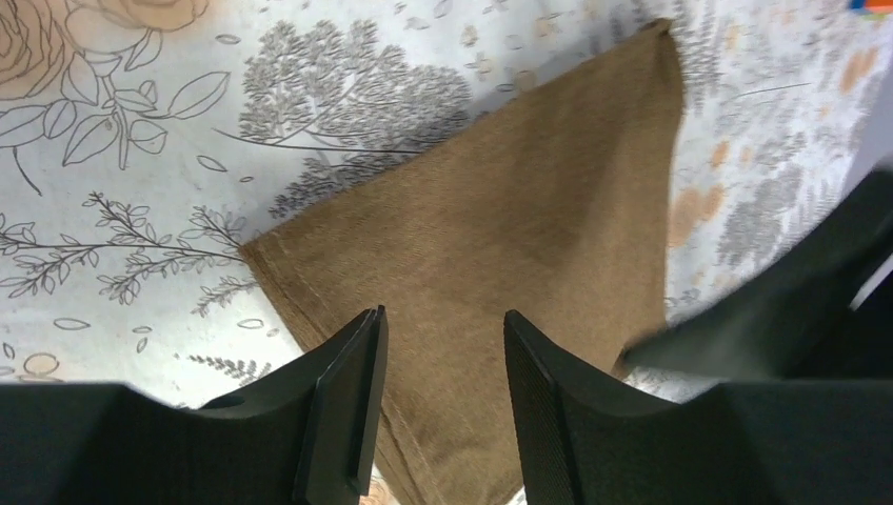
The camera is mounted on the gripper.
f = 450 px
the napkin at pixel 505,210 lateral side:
Right.
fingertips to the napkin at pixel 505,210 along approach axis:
0.072 m.
